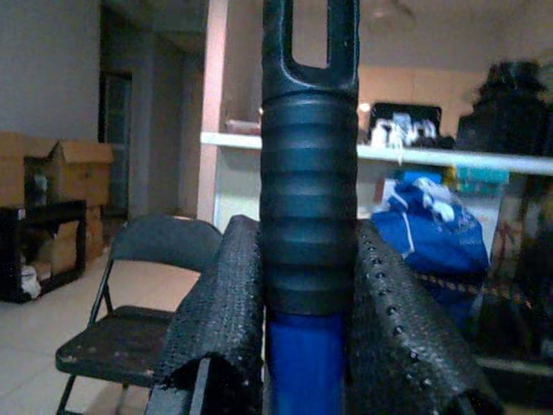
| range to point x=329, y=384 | 8 centimeters |
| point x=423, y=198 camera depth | 96 centimeters |
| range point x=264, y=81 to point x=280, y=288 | 5 centimeters |
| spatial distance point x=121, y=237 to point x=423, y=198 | 98 centimeters |
